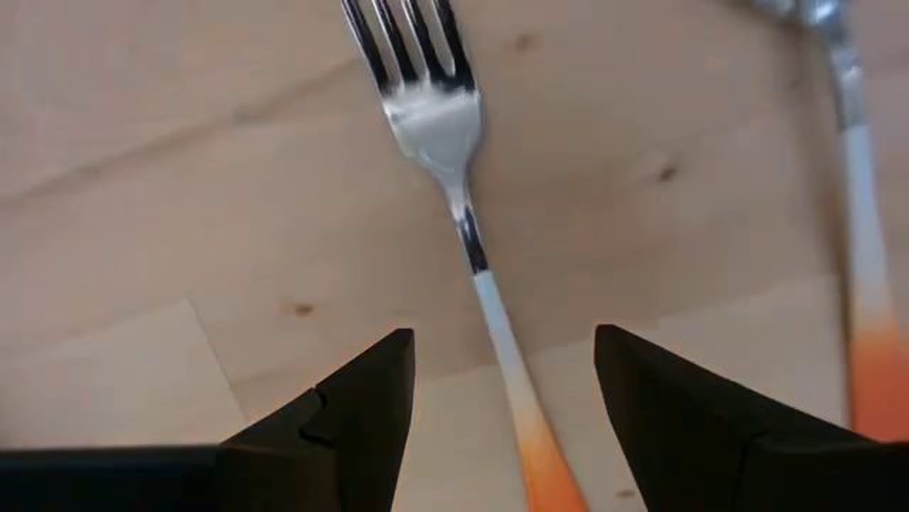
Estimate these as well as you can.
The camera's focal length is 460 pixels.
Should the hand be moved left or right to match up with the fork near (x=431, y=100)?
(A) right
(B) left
(B)

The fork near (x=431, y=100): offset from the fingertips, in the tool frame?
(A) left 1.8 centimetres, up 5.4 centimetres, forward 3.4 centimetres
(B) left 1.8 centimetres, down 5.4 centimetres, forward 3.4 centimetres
(A)

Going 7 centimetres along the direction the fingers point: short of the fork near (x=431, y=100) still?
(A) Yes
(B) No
(B)

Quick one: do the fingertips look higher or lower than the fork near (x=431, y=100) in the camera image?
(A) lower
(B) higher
(A)

